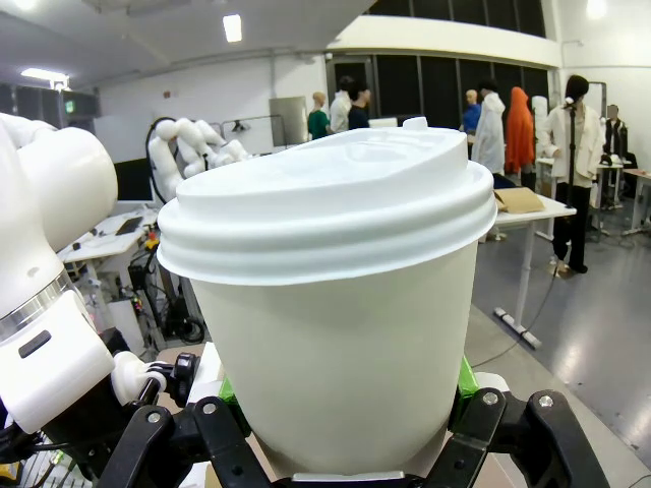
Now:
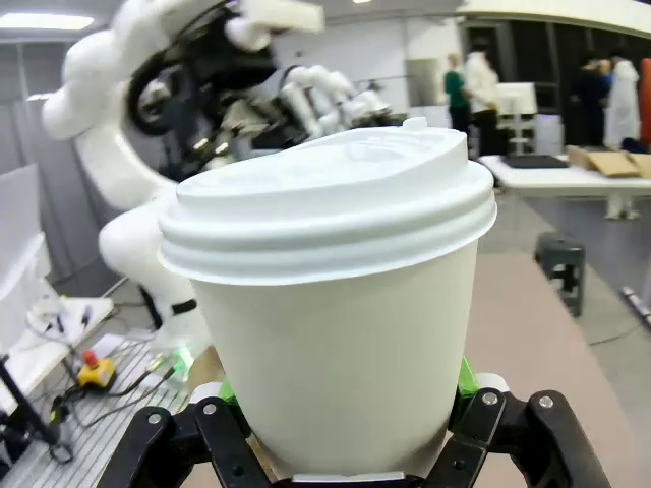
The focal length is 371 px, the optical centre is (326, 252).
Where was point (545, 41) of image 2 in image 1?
[415, 74]
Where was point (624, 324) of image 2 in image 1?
[500, 344]
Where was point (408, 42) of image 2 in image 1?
[275, 80]
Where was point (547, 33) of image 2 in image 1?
[417, 66]
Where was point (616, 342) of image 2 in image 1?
[496, 362]
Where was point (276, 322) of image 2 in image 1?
moved
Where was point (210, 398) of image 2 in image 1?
on the gripper
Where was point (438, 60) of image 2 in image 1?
[304, 98]
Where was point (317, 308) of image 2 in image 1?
moved
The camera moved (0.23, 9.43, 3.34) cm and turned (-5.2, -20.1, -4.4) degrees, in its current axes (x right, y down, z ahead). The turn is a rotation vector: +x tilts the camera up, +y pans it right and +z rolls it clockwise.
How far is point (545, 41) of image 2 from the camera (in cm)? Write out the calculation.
Same point in image 1: (415, 74)
Lens distortion: too large to triangulate
Depth by eye: about 450.3 cm
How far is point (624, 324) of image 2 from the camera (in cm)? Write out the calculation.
Same point in image 1: (500, 344)
Lens distortion: too large to triangulate
Depth by eye: about 150.4 cm
